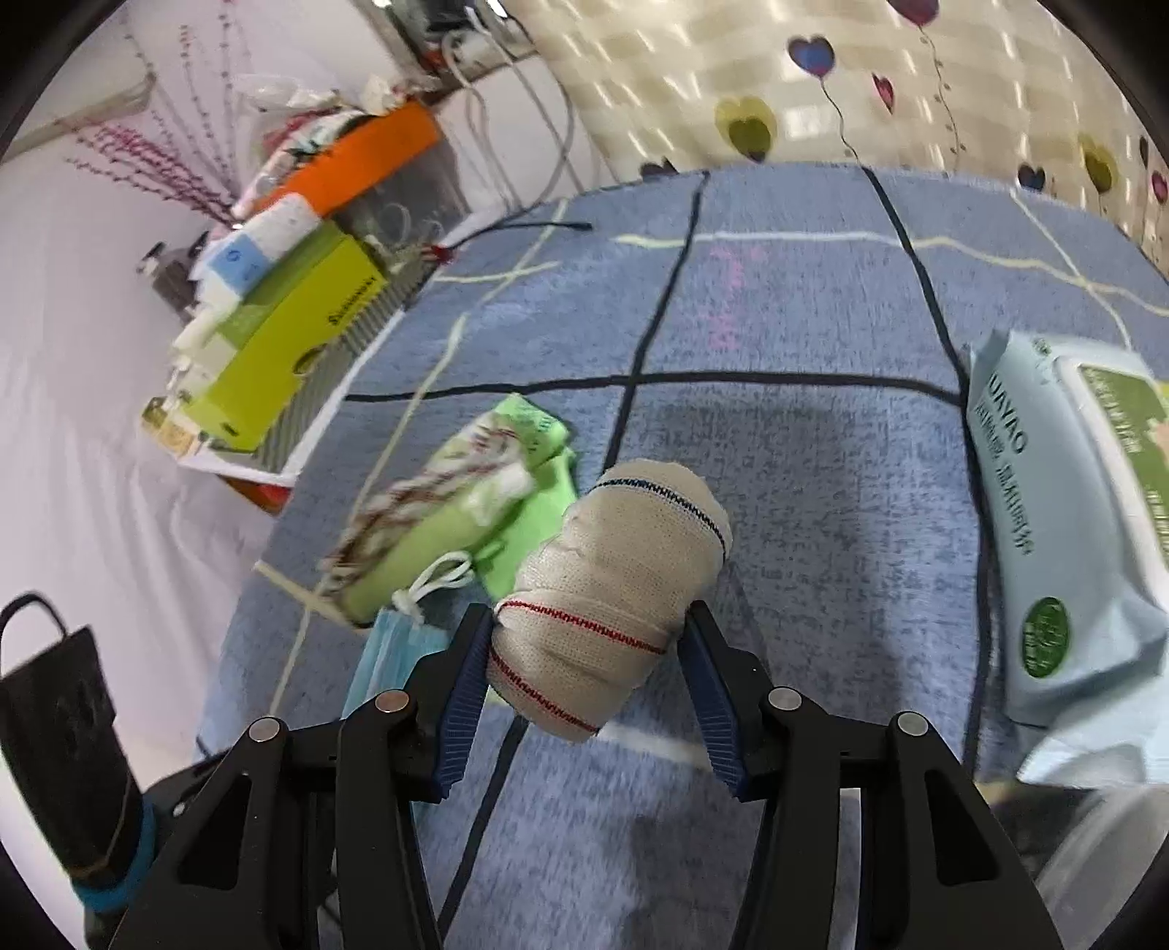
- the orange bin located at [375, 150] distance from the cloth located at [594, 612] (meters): 0.581
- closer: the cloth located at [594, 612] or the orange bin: cloth
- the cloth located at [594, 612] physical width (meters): 0.041
